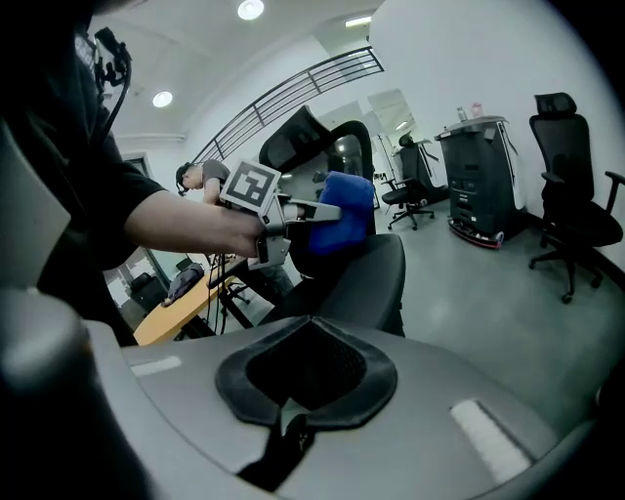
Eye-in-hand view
Identify whichever of the cloth at (336, 220) and the spot at pixel (381, 231) lies farther from the camera. Answer in JSON. Answer: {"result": "spot at pixel (381, 231)"}
At what distance from the camera does the spot at pixel (385, 221) appear? (in feet) Answer in JSON. Answer: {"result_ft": 8.0}
How far apart are the spot at pixel (381, 231) and the cloth at (336, 220) in real space, point to point? (in feet) Answer in JSON. Answer: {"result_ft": 7.0}
Which of the spot at pixel (395, 120) and the spot at pixel (284, 203) is the camera farther from? Answer in JSON. Answer: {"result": "spot at pixel (395, 120)"}
The spot at pixel (256, 227) or the spot at pixel (220, 118): which one is nearer the camera? Answer in JSON. Answer: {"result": "spot at pixel (256, 227)"}
depth of the spot at pixel (266, 130)
(in feet) Answer in JSON. Answer: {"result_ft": 9.7}
